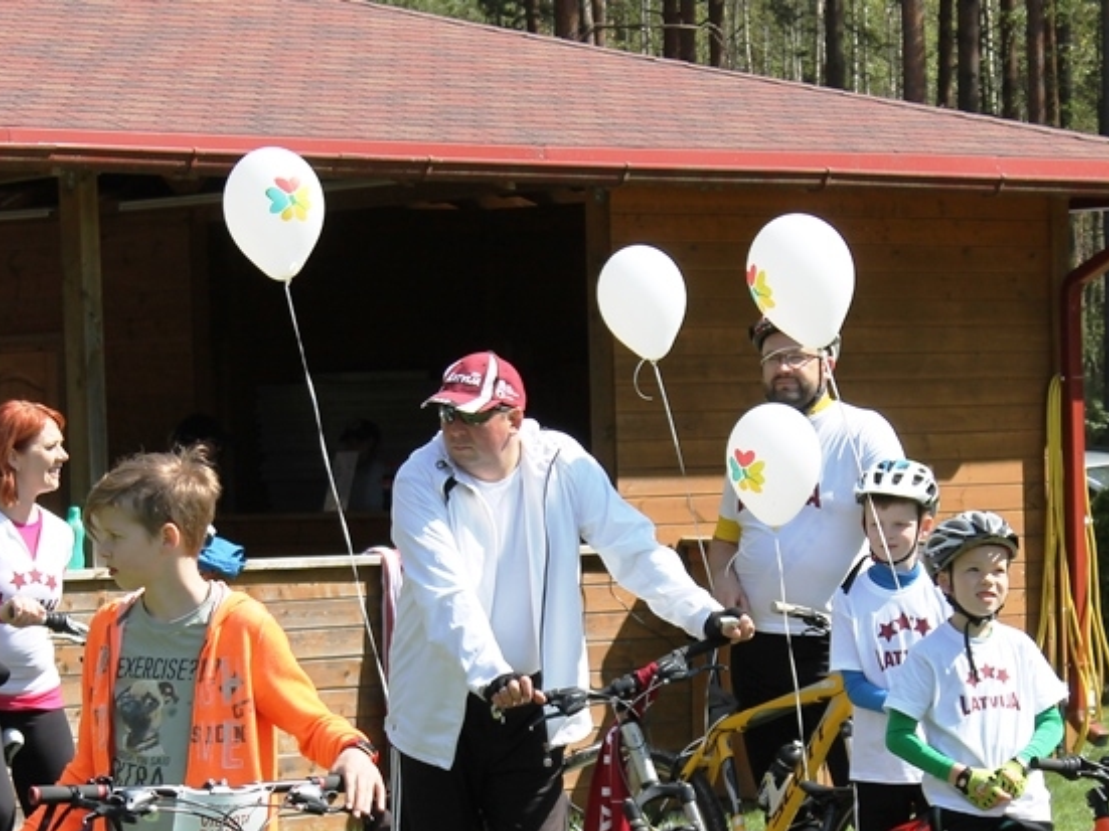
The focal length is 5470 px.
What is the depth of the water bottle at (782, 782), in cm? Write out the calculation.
Edge pixels: (802, 741), (763, 812)
Actual size ≈ 25.1 cm
Size in pixels = √((802 − 763)² + (812 − 741)²) = 81 px
Depth = focal length × actual size ÷ size in pixels = 5470 × 25.1 ÷ 81 = 1695.0 cm
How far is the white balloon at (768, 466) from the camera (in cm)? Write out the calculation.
Edge pixels: (774, 402), (774, 530)
Actual size ≈ 39.4 cm
Size in pixels = 530 − 402 = 128 px
Depth = focal length × actual size ÷ size in pixels = 5470 × 39.4 ÷ 128 = 1683.7 cm
